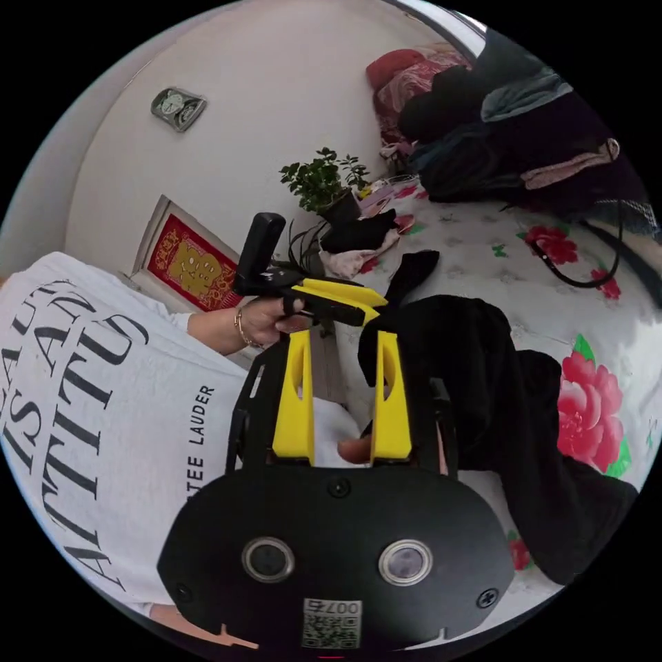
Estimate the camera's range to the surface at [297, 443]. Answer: Roughly 6.1 centimeters from the viewpoint.
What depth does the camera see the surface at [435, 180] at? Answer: The depth is 47.9 centimeters.
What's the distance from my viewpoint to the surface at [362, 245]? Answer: Around 62.3 centimeters.
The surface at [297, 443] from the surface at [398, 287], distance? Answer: The distance is about 48.7 centimeters.
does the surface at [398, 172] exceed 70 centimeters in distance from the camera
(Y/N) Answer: Y
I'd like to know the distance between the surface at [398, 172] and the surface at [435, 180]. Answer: Close to 66.8 centimeters.
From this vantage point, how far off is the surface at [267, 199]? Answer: 124.2 centimeters, roughly.
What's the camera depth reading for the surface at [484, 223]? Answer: About 39.4 centimeters from the camera.
